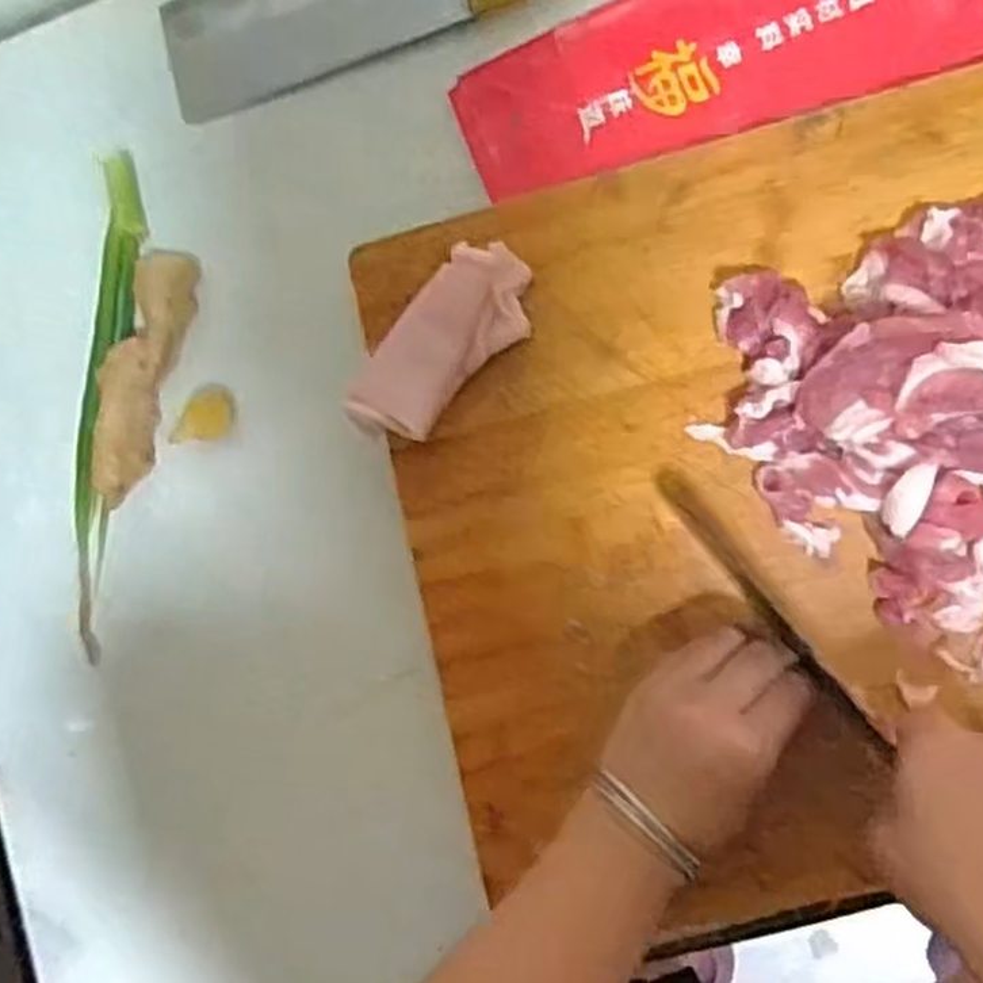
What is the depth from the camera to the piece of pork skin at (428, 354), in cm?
51.9
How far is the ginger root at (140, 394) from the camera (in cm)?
57.1
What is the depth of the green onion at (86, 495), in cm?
57.7
